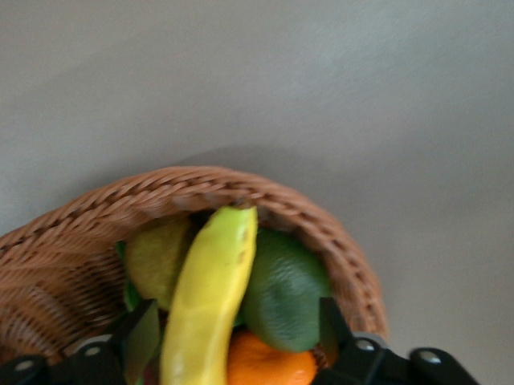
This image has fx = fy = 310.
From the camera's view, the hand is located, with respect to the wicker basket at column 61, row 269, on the right.
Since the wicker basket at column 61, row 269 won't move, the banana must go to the left in the image to meet it.
